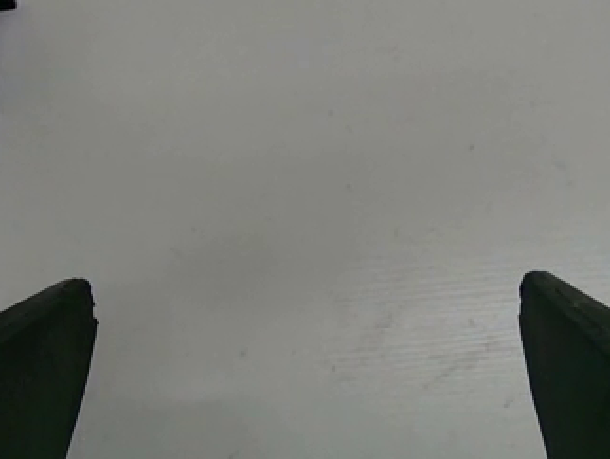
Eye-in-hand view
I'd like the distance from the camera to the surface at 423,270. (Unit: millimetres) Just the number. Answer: 481
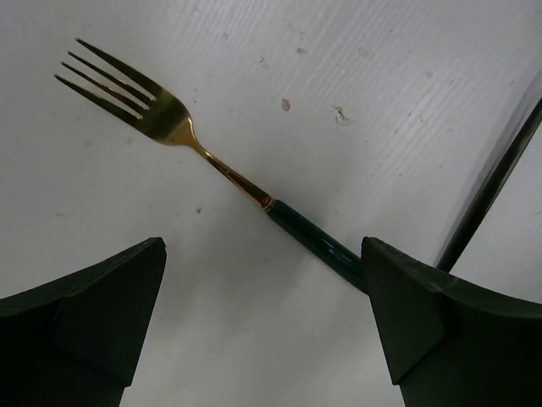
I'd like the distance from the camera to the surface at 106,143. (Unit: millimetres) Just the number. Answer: 161
